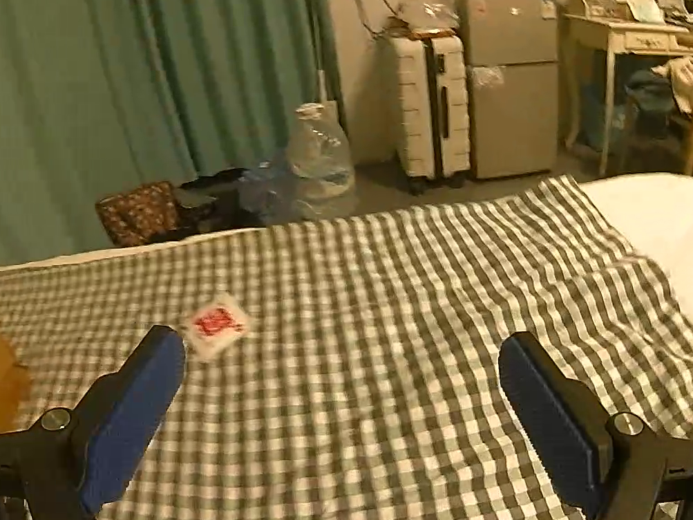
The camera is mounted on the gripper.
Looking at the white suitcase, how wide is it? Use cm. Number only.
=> 28
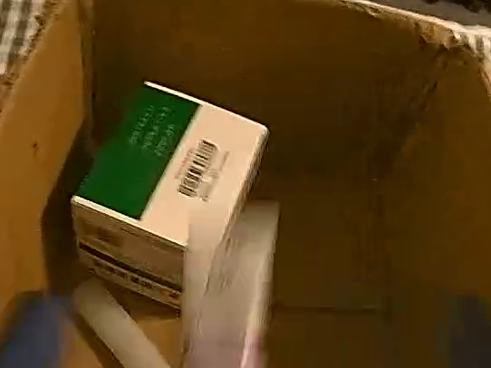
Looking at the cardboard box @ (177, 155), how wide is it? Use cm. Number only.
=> 8
